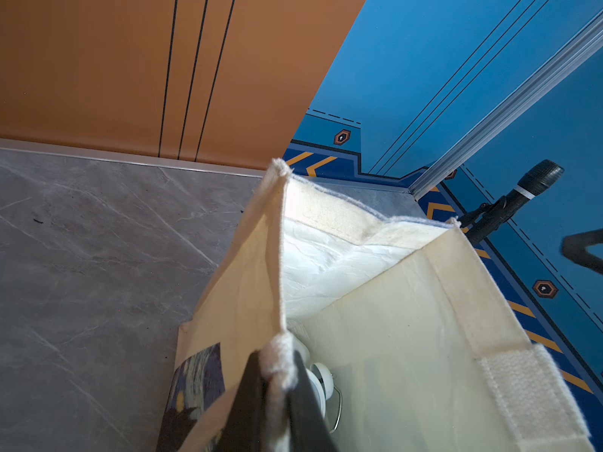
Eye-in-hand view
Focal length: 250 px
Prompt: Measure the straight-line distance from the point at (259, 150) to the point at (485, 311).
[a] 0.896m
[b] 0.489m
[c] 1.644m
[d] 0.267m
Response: b

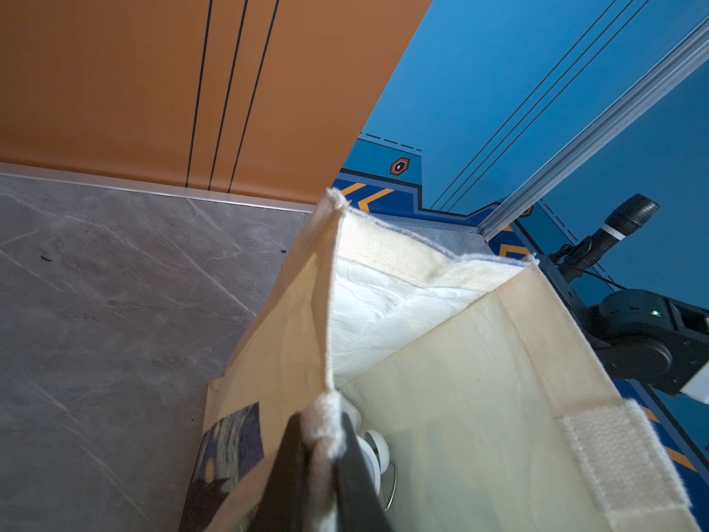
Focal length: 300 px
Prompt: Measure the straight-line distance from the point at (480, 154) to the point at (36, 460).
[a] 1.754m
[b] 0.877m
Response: b

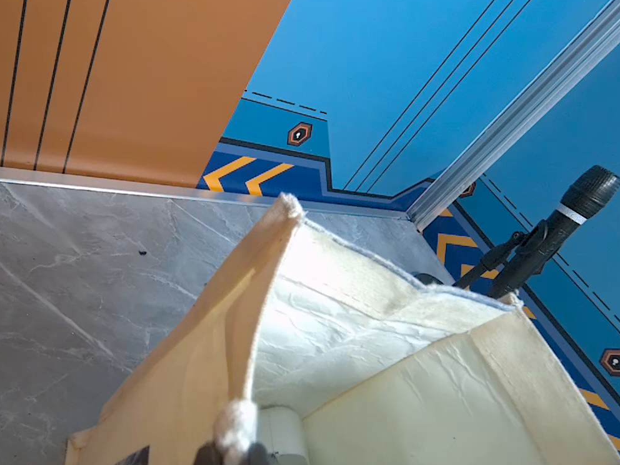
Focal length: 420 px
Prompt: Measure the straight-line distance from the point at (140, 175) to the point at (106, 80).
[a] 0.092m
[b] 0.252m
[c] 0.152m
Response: c

